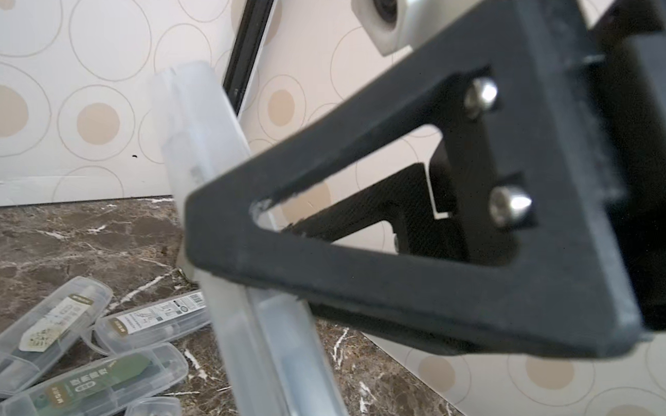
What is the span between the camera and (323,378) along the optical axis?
73 mm

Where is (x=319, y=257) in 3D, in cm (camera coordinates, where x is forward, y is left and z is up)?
(6.5, 0.3, -0.9)

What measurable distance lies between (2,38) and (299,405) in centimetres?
50.9

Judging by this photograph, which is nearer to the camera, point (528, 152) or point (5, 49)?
point (528, 152)

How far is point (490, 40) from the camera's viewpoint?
69 mm

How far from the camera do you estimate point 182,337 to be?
35.1 centimetres

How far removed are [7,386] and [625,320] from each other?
34.9 cm

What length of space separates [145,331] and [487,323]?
347 mm

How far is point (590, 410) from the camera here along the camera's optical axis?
0.450 m

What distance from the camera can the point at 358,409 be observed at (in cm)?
37.6

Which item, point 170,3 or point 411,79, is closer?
point 411,79

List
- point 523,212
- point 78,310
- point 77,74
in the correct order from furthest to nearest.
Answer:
point 77,74 → point 78,310 → point 523,212

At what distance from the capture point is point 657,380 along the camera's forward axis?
0.419 meters

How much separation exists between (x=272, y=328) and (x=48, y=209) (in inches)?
19.99

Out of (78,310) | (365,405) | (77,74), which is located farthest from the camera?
(77,74)

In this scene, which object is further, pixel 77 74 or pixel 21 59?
pixel 77 74

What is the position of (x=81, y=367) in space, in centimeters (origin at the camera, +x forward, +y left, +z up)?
(26.5, 20.3, -12.1)

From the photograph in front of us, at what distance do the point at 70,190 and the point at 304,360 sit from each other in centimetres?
56.8

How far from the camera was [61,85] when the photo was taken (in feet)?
1.455

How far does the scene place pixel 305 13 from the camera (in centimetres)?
59.3

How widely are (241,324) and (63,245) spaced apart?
0.437 metres

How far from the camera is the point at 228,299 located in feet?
0.245

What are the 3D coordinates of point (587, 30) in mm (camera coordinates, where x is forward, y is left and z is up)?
(68, -47, 31)
